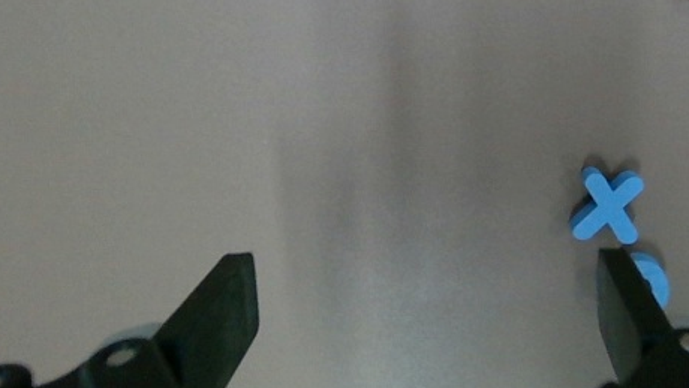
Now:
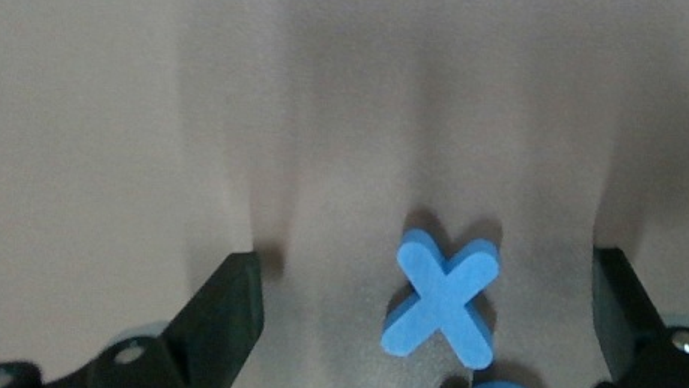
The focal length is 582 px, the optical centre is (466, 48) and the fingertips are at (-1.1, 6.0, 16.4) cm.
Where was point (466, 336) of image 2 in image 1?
[623, 226]
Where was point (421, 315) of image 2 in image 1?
[598, 215]
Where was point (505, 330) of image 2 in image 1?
[641, 222]
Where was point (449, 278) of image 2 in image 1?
[614, 193]
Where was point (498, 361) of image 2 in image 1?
[639, 240]
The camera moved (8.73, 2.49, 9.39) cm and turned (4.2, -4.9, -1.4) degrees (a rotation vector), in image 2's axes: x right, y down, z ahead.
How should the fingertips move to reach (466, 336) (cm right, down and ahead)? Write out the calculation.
Match in image 1: (623, 226)
Lens distortion: small
With the camera's turn undone = (623, 226) rotated by (-4.2, 4.9, 1.4) degrees = (678, 284)
Disparity in x = 678 - 466 = 212 px
Pixels from centre = 678 - 466 = 212 px
Depth = (focal length * move right - pixels from centre * move ahead) / disparity = (582 * 8.73 - 212 * 9.39) / 212 = (5080.86 - 1990.68) / 212 = 3090.18 / 212 = 14.6 cm
Right of the camera = (x - centre x) * depth / focal length = (466 - 466) * 14.6 / 582 = 0.0 cm
Down from the camera = (y - centre y) * depth / focal length = (336 - 48) * 14.6 / 582 = 7.2 cm
Offset = (right, down, depth) - fingertips = (0.0, 7.2, 14.6) - (-1.1, 6.0, 16.4) = (1.1, 1.2, -1.8) cm
Between the fingers? maybe
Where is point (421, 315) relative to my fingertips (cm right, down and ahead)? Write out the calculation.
Match in image 1: (598, 215)
Lens distortion: small
With the camera's turn undone = (598, 215) rotated by (-4.2, 4.9, 1.4) degrees = (651, 271)
Disparity in x = 651 - 421 = 230 px
Pixels from centre = 651 - 466 = 185 px
Depth = (focal length * move right - pixels from centre * move ahead) / disparity = (582 * 8.73 - 185 * 9.39) / 230 = (5080.86 - 1737.15) / 230 = 3343.71 / 230 = 14.5 cm
Right of the camera = (x - centre x) * depth / focal length = (421 - 466) * 14.5 / 582 = -1.1 cm
Down from the camera = (y - centre y) * depth / focal length = (315 - 48) * 14.5 / 582 = 6.7 cm
Offset = (right, down, depth) - fingertips = (-1.1, 6.7, 14.5) - (-1.1, 6.0, 16.4) = (0.0, 0.7, -1.9) cm
Between the fingers? yes
